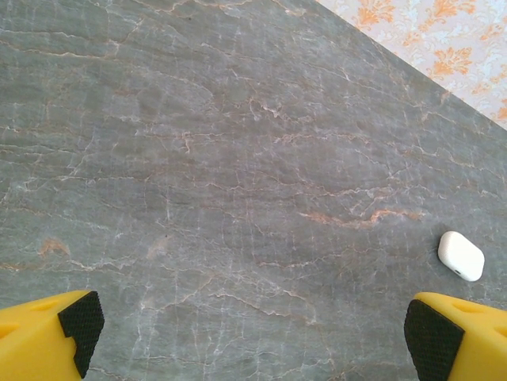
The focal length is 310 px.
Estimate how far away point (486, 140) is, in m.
0.495
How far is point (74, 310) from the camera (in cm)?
8.3
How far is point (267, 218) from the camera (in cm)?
30.5
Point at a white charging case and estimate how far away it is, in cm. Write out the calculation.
Location: (460, 256)
Edges: (440, 240), (482, 271)
Span in the image = √((482 - 440)² + (271 - 240)²) = 52 px
Real span ≈ 6.0 cm
Distance = focal length · real span / span in the image = 310 · 6.0 / 52 = 35.8 cm
